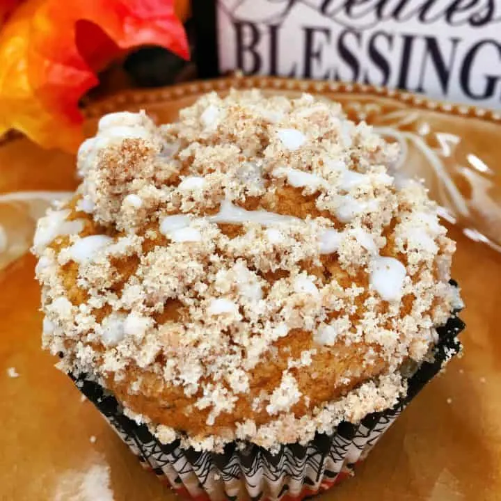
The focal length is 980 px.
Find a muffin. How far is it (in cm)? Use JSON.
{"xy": [245, 292], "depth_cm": 16.6}
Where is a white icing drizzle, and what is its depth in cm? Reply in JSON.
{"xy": [248, 216], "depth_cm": 17.5}
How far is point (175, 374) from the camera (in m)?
0.164
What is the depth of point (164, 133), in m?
0.195
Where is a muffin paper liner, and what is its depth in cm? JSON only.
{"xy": [257, 460], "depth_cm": 17.2}
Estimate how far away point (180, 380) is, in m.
0.164
